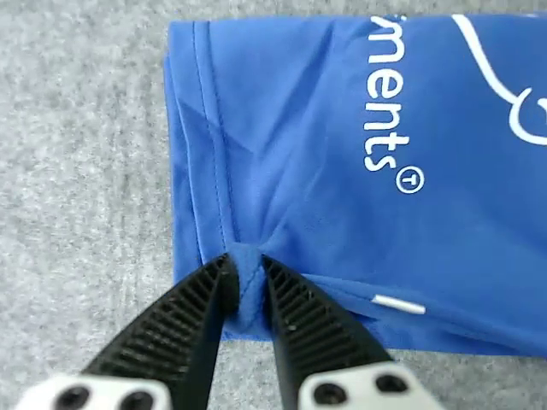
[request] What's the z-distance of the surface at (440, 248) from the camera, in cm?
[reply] Around 15.2 centimeters.
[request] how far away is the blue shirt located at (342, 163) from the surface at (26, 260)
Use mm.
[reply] Close to 165 millimeters.
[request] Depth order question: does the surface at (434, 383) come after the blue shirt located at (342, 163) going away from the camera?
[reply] yes
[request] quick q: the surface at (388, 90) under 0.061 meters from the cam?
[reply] no
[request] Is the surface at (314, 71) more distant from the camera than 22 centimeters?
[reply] no
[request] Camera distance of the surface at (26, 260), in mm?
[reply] Close to 200 millimeters.
